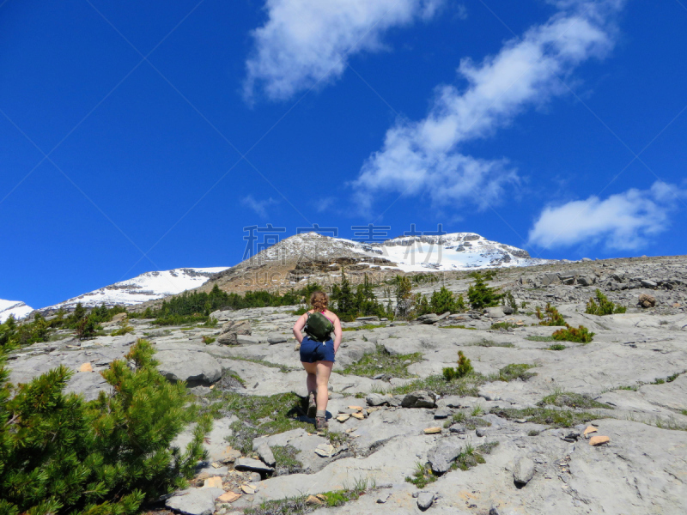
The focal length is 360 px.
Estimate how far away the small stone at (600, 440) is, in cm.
401.6
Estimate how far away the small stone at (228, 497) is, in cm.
387.1
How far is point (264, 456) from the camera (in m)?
4.705
